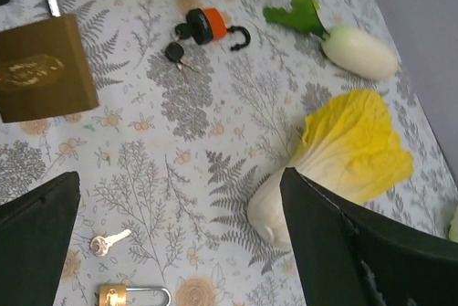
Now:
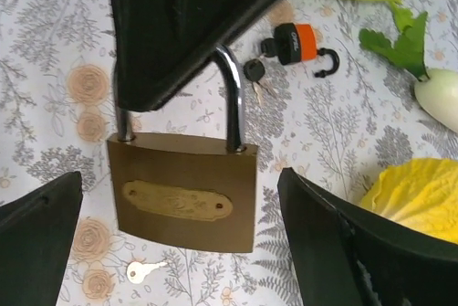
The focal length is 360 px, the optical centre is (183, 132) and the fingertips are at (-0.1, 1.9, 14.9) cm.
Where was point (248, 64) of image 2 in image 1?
[168, 47]
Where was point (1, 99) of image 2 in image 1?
out of view
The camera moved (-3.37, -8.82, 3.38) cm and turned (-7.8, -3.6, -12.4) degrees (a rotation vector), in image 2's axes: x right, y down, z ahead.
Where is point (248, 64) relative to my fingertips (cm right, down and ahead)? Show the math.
In image 1: (168, 47)
Lens distortion: small
Corrected for the turn = (168, 47) rotated by (7.8, 3.6, 12.4) degrees = (215, -5)
Parallax in y = -5 - 64 = -69 px
Pixels from centre = -5 - 132 = -137 px
Depth = (focal length * move down - pixels from centre * move ahead) / parallax = (360 * (-8.82) - (-137) * 3.38) / (-69) = (-3175.2 - (-463.06)) / (-69) = -2712.14 / (-69) = 39.3 cm
Right of the camera = (x - centre x) * depth / focal length = (248 - 183) * 39.3 / 360 = 7.1 cm
Down from the camera = (y - centre y) * depth / focal length = (64 - 132) * 39.3 / 360 = -7.4 cm
From the fingertips = (right, down, depth) - fingertips = (7.1, -7.4, 39.3) - (-0.1, 1.9, 14.9) = (7.2, -9.3, 24.4) cm
Between the fingers? no
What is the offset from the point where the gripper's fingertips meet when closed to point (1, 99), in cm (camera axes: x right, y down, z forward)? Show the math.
In image 1: out of view, so can't triangulate
Estimated depth ≈ 32.0 cm
Right of the camera ≈ -16.4 cm
Down from the camera ≈ -3.0 cm
From the fingertips = (right, down, depth) - fingertips = (-16.4, -3.0, 32.0) - (-0.1, 1.9, 14.9) = (-16.3, -4.9, 17.1) cm
Between the fingers? no
